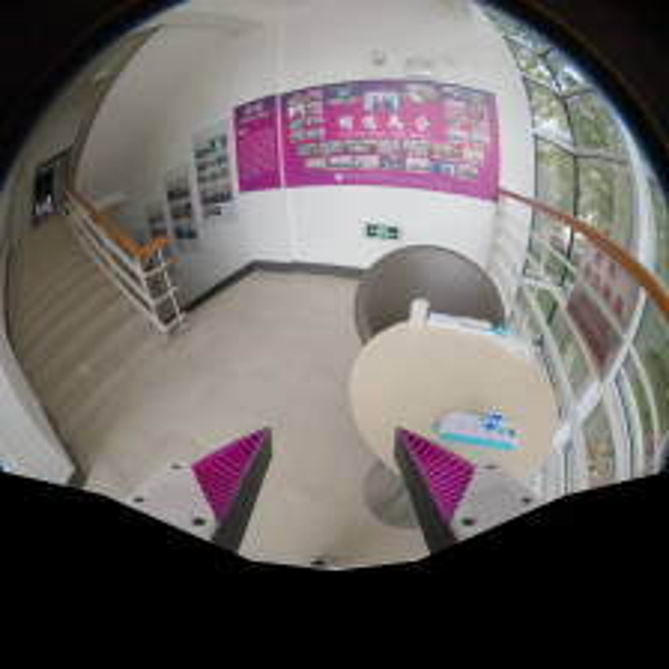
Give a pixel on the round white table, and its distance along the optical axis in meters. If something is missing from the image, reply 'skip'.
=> [419, 374], 0.64 meters
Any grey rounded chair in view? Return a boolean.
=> True
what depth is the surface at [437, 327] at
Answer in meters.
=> 0.81 meters.
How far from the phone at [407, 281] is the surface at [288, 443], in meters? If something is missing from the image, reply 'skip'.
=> skip
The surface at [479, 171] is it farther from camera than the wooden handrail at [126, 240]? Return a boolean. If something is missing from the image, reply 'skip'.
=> True
